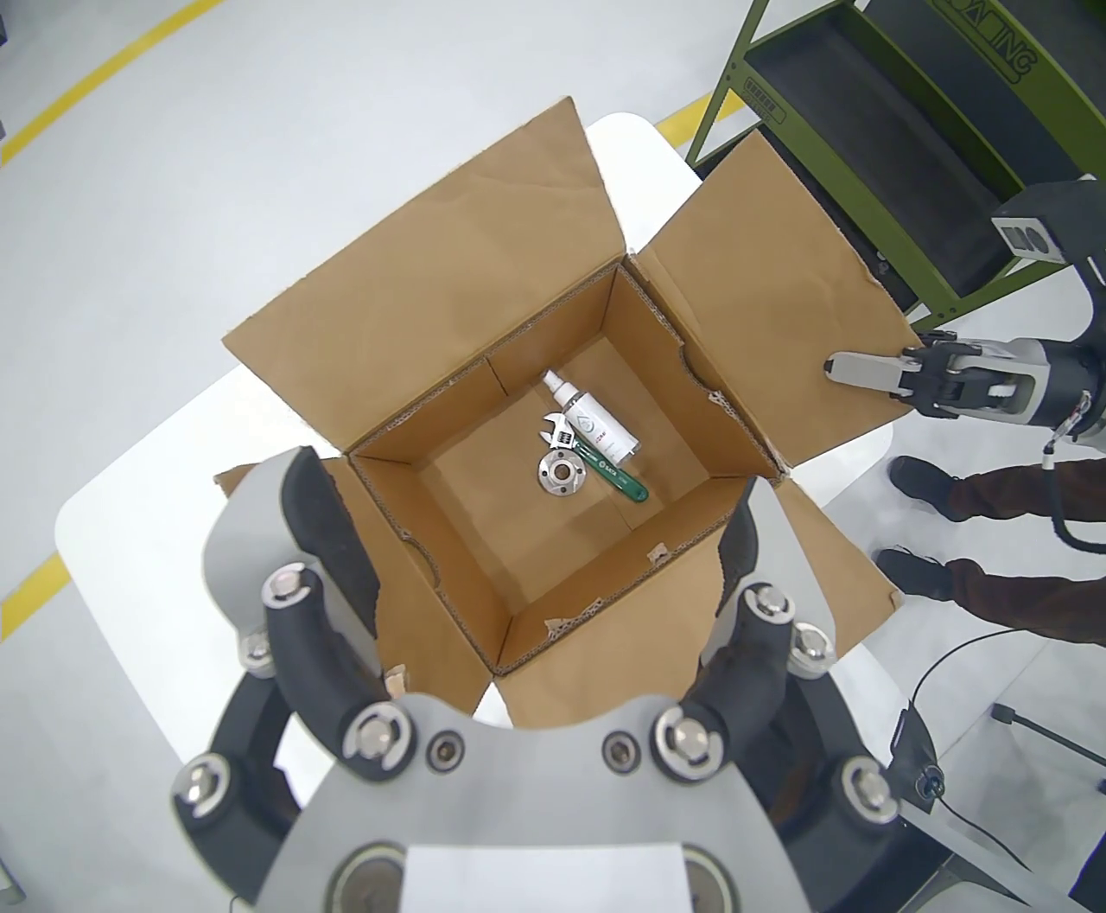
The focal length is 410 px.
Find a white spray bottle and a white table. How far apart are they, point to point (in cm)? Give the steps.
White spray bottle: at (592, 424), depth ≈ 48.8 cm
White table: at (130, 485), depth ≈ 51.1 cm
Gap in the image plane ≈ 60.4 cm
Depth gap = 51.1 - 48.8 = 2.3 cm
Straight-line distance = √(gap in the image plane² + depth gap²) = √(60.4² + 2.3²) = 60.4 cm
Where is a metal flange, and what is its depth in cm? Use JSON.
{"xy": [562, 475], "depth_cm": 51.7}
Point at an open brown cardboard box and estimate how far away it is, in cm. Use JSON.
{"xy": [674, 406], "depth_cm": 48.1}
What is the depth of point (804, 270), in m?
0.293
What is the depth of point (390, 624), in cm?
27.7
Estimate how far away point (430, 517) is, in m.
0.458
